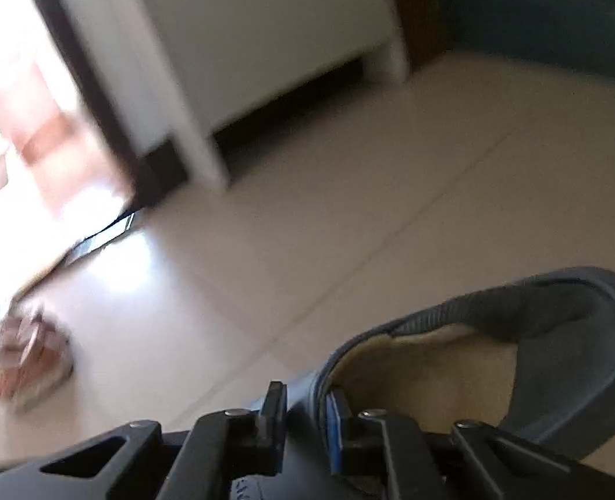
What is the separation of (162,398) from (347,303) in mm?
240

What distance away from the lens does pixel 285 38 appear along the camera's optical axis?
80.1cm

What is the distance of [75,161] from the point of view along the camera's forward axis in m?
0.774

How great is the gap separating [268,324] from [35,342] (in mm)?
341

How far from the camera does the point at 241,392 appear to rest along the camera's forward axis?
435 mm

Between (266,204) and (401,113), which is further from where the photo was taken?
(401,113)

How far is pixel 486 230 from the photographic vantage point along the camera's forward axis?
0.529m

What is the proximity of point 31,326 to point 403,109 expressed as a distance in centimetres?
83.0

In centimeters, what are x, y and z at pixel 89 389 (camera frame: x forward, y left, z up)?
(50.0, 28.8, -17.7)

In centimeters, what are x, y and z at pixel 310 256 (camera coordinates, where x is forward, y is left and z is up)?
(59.0, -0.4, -0.9)

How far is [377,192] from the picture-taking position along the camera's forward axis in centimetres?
66.8

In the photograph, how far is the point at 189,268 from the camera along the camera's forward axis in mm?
653

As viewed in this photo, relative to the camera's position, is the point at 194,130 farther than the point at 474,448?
Yes

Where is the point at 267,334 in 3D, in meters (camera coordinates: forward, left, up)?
(0.496, 0.046, -0.097)

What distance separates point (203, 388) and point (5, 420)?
36.1 cm

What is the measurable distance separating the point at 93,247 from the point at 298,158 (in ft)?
1.480

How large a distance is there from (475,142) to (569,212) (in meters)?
0.250

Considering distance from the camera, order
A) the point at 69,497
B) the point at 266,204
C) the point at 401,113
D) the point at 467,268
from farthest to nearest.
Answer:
the point at 401,113 > the point at 266,204 > the point at 467,268 > the point at 69,497

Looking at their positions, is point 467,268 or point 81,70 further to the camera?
point 81,70

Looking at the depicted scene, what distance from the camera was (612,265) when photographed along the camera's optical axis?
42.0 cm

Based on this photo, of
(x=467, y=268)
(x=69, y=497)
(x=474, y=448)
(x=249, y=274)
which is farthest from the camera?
(x=249, y=274)

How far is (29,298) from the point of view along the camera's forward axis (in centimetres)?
75.1

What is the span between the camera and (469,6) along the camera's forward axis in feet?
3.318
